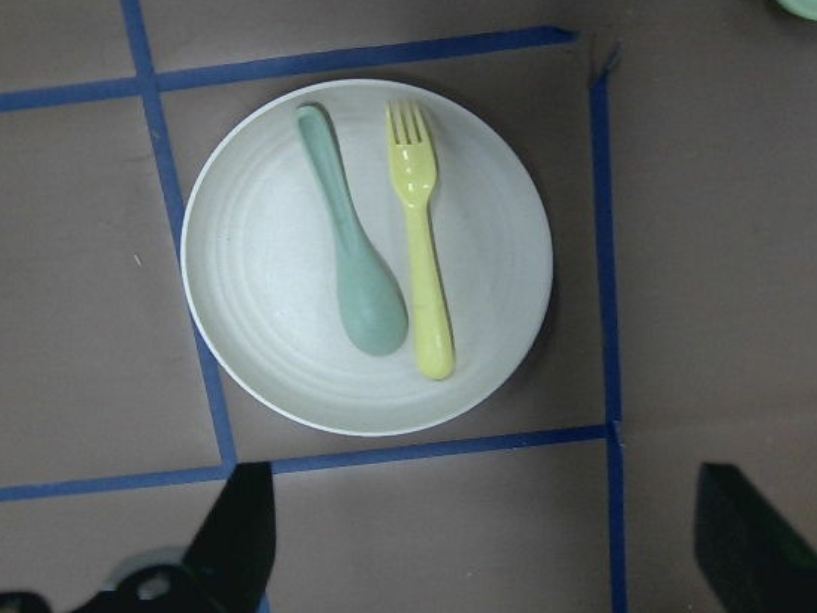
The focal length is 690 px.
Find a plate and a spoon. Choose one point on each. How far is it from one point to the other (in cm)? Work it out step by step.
Plate: pixel (257, 251), depth: about 39.2 cm
Spoon: pixel (373, 313), depth: about 39.7 cm
Offset across the image: about 7.5 cm
Depth offset = 39.7 - 39.2 = 0.5 cm
Distance = sqrt(offset across the image^2 + depth offset^2) = sqrt(7.5^2 + 0.5^2) = 7.5 cm
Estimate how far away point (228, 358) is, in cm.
39.0
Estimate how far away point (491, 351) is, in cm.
41.4
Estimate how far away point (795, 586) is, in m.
0.108
